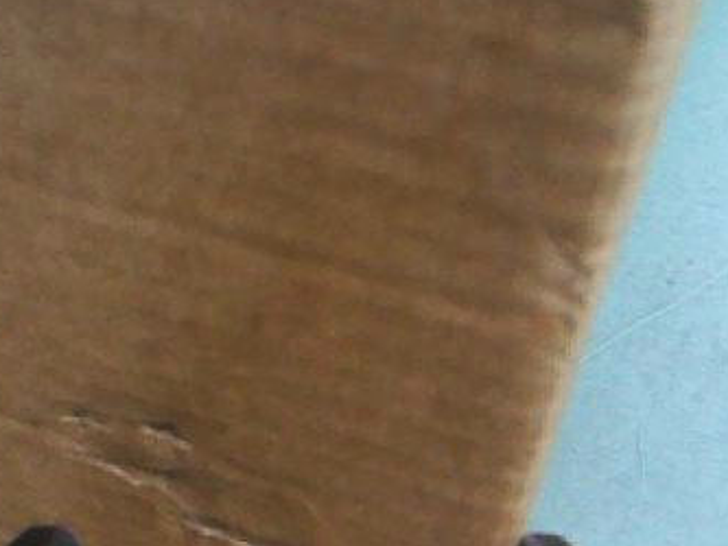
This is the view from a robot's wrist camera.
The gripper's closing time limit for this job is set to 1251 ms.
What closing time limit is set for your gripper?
1251 ms
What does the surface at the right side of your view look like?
A light blue, scratched surface
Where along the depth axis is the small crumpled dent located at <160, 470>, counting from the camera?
Approximately 121 mm.
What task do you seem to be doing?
Approaching or handling a box
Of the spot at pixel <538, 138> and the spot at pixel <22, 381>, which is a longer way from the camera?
The spot at pixel <22, 381>.
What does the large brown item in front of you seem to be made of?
It seems to be made of corrugated cardboard.
